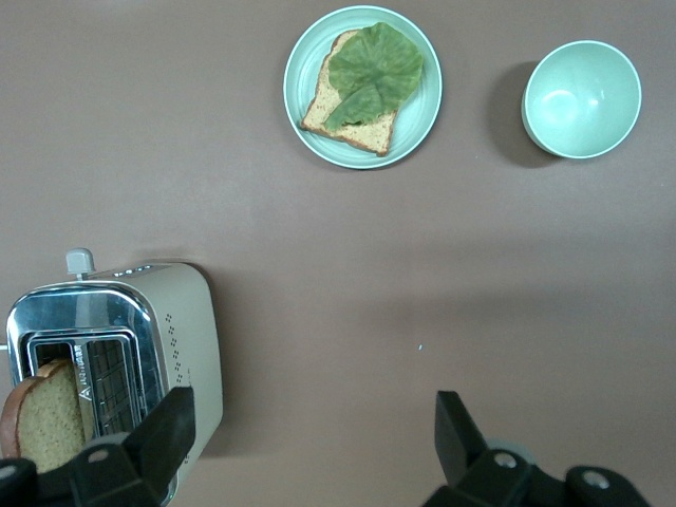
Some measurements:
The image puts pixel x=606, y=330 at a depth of 56 centimetres.
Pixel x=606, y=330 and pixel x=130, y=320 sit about 59 centimetres from each other.
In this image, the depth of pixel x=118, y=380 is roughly 44 centimetres.
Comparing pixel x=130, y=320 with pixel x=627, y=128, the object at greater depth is pixel x=627, y=128.
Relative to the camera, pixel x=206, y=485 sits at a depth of 60 centimetres.
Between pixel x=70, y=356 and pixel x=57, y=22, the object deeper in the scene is pixel x=57, y=22.
